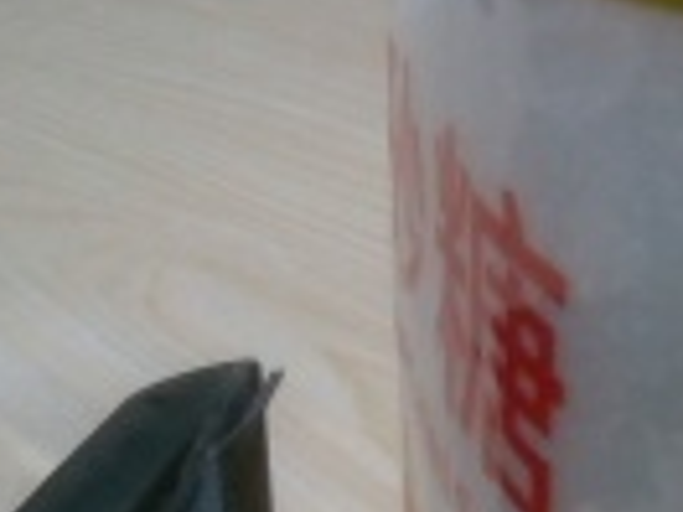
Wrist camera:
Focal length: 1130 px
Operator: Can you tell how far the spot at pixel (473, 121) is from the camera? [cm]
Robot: 6.7 centimeters
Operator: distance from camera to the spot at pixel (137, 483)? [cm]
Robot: 8.4 centimeters
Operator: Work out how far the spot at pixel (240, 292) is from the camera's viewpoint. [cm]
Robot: 32.2 centimeters
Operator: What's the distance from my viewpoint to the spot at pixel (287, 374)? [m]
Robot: 0.280 meters
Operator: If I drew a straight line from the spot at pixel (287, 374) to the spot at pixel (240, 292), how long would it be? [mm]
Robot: 48 millimeters
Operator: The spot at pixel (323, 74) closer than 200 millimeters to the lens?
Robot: no
